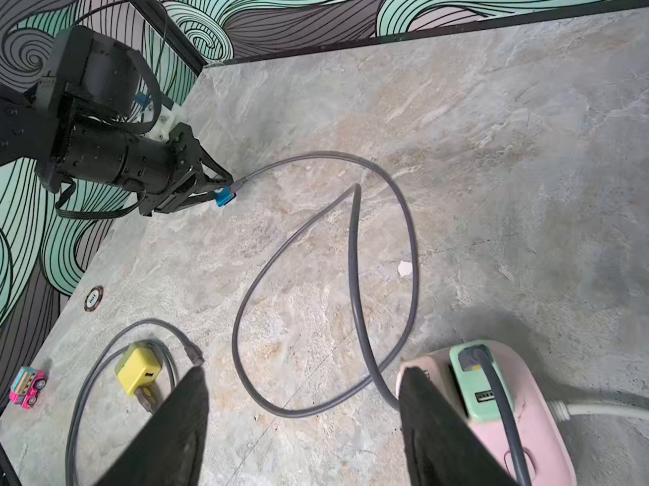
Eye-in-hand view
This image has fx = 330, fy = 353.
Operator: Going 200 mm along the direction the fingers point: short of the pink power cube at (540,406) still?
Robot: No
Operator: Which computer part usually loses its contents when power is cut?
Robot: RAM
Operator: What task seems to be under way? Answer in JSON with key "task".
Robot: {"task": "handling charging cables and plugs"}
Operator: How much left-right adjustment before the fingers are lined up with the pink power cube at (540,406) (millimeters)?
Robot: right 158
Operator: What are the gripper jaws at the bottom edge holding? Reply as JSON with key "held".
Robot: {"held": null}
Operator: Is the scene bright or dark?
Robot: Bright
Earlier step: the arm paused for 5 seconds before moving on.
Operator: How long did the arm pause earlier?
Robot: 5 seconds
